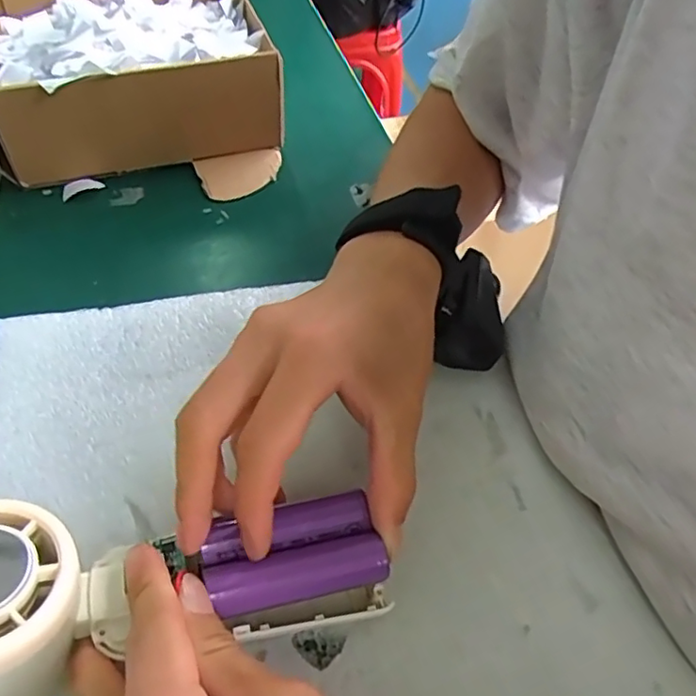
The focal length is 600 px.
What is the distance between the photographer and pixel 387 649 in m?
0.227

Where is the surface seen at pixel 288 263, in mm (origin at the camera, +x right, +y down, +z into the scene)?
(-41, -57, 404)

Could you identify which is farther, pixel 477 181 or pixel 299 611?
pixel 477 181

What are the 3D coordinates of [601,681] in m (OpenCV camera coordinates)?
(0.090, 0.119, 0.222)

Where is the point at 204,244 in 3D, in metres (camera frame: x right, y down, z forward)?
(-0.097, -0.070, 0.397)

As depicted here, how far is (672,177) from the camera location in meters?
0.210

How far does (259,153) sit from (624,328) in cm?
31.1

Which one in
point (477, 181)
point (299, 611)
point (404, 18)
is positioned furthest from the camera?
point (404, 18)

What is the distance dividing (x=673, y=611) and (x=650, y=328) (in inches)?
4.06

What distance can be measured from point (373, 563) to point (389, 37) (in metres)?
1.421

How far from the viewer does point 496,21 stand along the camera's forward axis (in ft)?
1.006

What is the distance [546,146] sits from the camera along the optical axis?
13.61 inches

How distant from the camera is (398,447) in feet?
0.753

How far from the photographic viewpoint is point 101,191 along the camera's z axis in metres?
0.410

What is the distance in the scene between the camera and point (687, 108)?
205mm

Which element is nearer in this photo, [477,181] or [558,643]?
[558,643]

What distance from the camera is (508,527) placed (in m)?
0.261

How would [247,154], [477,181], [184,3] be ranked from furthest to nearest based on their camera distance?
[184,3]
[247,154]
[477,181]

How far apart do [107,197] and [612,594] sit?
38.0cm

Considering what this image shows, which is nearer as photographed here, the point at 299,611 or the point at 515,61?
the point at 299,611

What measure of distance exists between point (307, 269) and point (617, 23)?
21.5cm

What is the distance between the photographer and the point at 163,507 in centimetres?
25.5

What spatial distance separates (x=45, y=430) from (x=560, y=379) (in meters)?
0.234
